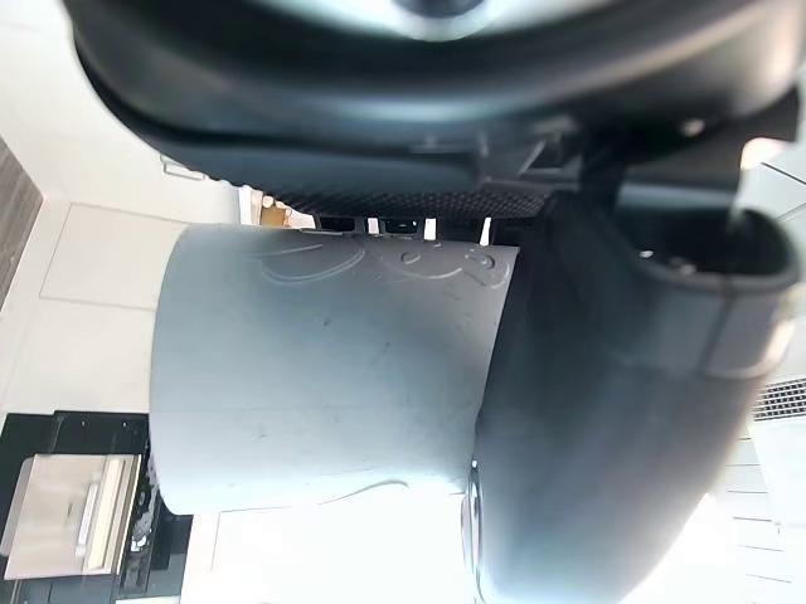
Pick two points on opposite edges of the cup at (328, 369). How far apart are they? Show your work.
Real span: about 6.0 cm
Edge pixels: (318, 503), (339, 235)
Span in pixels = sqrt((339 - 318)^2 + (503 - 235)^2) = 269 px
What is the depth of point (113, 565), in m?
0.946
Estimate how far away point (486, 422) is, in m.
0.070
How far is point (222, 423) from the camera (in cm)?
7.2
